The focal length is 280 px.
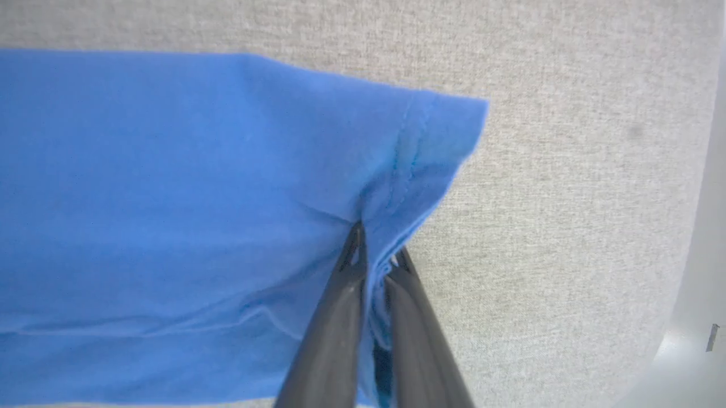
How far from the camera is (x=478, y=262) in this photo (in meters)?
0.127

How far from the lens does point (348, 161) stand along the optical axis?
0.099 metres

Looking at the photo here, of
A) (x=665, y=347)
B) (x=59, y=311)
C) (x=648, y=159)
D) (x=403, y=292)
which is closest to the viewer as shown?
(x=403, y=292)

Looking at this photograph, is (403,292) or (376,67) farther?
(376,67)

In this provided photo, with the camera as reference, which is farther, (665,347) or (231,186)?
(665,347)

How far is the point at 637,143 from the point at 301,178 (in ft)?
0.526

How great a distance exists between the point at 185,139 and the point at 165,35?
1.43 inches

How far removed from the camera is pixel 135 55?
0.087 metres

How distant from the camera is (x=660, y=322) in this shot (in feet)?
0.511

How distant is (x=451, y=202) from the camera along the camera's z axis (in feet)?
0.391

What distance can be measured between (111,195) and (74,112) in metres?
0.029

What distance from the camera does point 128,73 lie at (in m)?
0.087

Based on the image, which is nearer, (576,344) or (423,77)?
(423,77)

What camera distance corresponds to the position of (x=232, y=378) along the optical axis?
0.365 feet

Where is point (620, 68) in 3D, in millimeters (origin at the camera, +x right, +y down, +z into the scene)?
(119, -62, 124)

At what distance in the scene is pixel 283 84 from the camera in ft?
0.304

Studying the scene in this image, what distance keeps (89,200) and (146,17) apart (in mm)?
65

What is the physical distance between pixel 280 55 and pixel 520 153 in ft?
0.344

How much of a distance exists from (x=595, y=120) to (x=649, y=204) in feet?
0.191

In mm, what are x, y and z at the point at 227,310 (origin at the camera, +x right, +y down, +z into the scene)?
(-51, 41, 105)

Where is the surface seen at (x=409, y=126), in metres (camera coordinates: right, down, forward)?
(0.016, -0.026, 0.097)

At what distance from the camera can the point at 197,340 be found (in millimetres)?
106

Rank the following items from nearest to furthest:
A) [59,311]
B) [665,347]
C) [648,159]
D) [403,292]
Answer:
[403,292] → [59,311] → [648,159] → [665,347]
